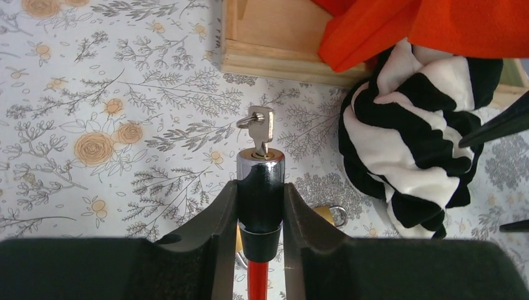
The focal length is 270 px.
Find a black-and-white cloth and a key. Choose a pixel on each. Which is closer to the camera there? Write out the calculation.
Black-and-white cloth: at (407, 119), depth ≈ 31.7 cm
Key: at (261, 125), depth ≈ 12.5 cm
Compare the depths: 12.5 < 31.7
Answer: key
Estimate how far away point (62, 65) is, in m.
0.320
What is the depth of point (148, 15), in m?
0.374
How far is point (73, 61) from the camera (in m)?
0.325
